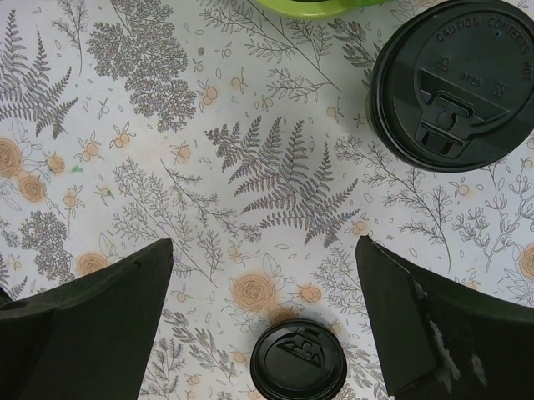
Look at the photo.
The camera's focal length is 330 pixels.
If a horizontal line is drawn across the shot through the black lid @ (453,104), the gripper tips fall below it.
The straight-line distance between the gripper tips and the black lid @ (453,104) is 5 inches.
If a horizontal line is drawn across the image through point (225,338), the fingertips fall above it.
